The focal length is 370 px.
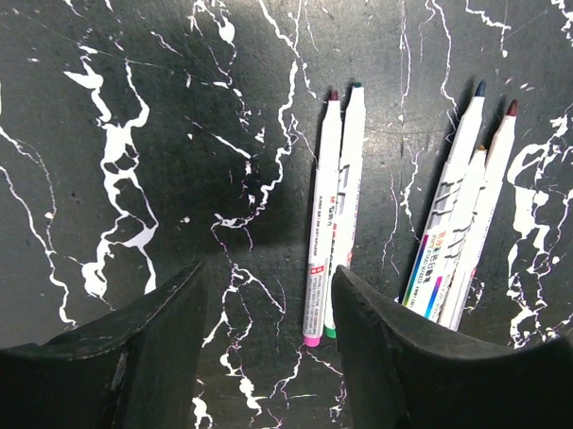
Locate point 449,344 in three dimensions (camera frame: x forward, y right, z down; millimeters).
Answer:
(68, 30, 24)

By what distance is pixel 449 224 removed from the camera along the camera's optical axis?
0.582ft

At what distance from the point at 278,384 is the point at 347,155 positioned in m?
0.148

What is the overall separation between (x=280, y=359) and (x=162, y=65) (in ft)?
0.548

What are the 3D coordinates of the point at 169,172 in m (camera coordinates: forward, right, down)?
(0.160, -0.051, -0.018)

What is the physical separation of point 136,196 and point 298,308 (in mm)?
101

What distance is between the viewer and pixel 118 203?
16.3 cm

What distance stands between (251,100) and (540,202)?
152 mm

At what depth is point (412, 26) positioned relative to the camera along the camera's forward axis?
14.7 centimetres

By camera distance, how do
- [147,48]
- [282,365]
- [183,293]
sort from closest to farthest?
1. [183,293]
2. [147,48]
3. [282,365]

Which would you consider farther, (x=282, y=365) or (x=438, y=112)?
(x=282, y=365)

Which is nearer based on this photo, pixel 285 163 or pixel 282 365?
pixel 285 163

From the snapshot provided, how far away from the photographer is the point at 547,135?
173 mm

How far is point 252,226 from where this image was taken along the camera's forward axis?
176 millimetres

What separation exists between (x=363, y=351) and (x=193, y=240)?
0.108m

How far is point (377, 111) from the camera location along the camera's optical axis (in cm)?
15.9

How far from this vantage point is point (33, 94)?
0.141 m

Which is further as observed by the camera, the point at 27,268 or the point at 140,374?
the point at 27,268

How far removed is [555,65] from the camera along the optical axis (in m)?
0.160

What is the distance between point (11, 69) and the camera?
0.136 meters

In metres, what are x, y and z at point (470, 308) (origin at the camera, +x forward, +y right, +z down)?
(0.216, 0.106, 0.054)

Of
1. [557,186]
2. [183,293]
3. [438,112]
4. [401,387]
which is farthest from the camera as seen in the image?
[557,186]
